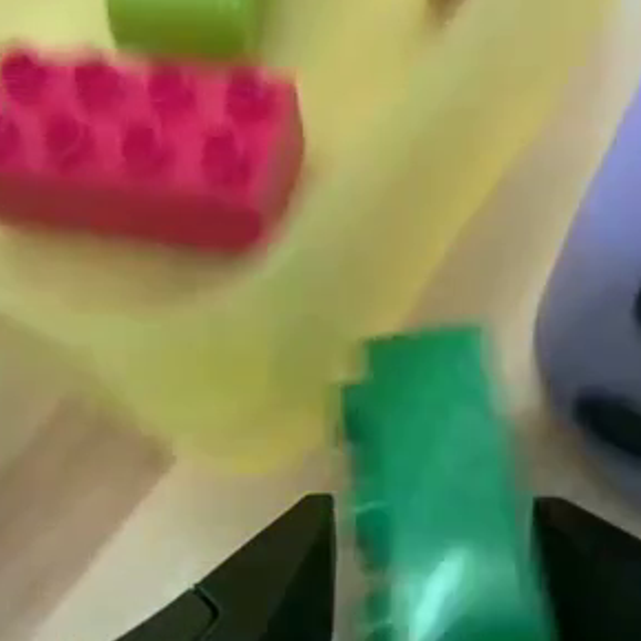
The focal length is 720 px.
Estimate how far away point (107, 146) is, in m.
0.140
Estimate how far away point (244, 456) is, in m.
0.130
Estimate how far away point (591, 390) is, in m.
0.102
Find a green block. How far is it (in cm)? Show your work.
Position in the image: (432, 547)
Endpoints: (365, 574), (536, 555)
Size in the image = sqrt((536 - 365)^2 + (574 - 555)^2) = 172 px
Real size: about 2.2 cm
Depth = focal length * real size / size in the image = 720 * 2.2 / 172 = 9.2 cm
